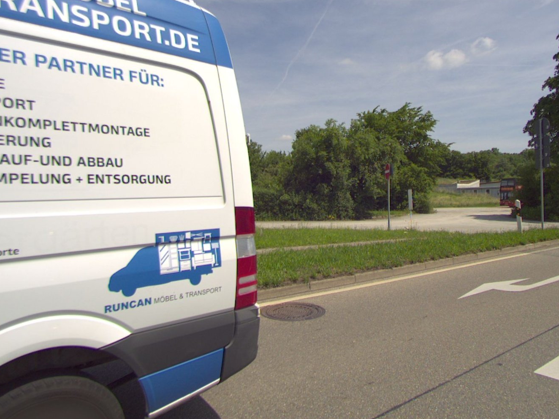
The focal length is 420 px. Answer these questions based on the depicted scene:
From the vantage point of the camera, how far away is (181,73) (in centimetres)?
237

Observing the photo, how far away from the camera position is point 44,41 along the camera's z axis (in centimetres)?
198

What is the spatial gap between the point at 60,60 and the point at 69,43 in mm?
101

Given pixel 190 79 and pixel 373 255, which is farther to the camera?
pixel 373 255

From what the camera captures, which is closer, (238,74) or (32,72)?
(32,72)

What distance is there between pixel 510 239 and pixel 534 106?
19834 millimetres

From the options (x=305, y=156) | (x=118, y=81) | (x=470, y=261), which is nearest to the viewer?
(x=118, y=81)

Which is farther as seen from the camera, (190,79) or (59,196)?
(190,79)

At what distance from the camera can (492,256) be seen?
9609 millimetres

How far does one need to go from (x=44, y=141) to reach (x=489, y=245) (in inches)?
402

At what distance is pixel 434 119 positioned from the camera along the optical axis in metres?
36.9

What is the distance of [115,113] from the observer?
2129 mm

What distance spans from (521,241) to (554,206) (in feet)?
54.7

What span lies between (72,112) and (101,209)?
456 mm

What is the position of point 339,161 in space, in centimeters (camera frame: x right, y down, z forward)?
(372, -287, 2549)

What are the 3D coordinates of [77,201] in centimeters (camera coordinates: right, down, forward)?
(-92, -4, 200)

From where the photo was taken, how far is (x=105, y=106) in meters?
2.11

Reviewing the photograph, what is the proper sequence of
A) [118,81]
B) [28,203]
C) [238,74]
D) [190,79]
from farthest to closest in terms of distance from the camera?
[238,74], [190,79], [118,81], [28,203]

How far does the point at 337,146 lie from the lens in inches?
990

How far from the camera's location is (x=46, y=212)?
1.91m

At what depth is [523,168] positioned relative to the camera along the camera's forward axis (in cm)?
3125

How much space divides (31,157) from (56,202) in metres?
0.21

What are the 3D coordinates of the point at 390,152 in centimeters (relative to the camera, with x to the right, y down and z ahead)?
(688, -340, 2541)
